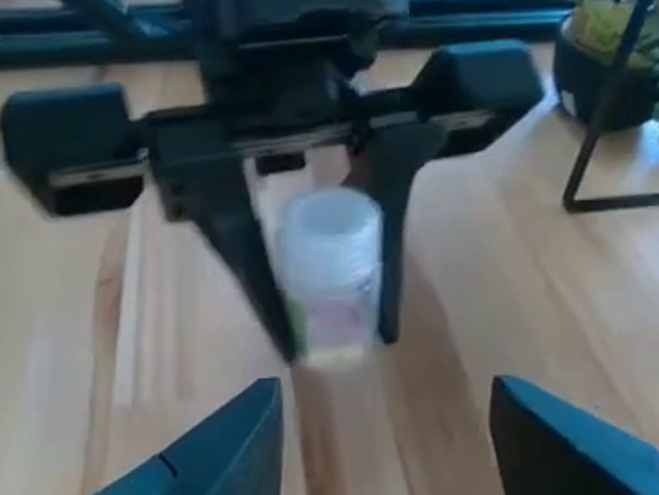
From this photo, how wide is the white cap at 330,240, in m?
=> That'd be about 0.031 meters.
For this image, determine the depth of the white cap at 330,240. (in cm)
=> 18.0 centimeters, roughly.
